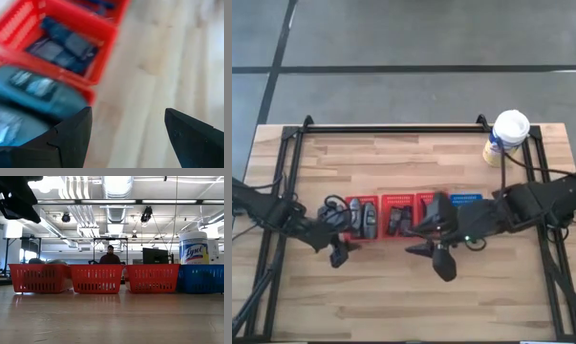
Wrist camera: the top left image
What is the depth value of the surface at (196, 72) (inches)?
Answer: 14.1 inches
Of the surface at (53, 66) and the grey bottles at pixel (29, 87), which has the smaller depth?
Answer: the grey bottles at pixel (29, 87)
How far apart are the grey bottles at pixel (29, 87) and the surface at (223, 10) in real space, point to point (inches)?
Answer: 23.5 inches
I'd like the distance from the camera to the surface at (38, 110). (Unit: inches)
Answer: 7.5 inches
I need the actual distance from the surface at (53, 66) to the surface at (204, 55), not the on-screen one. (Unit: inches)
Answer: 13.8 inches
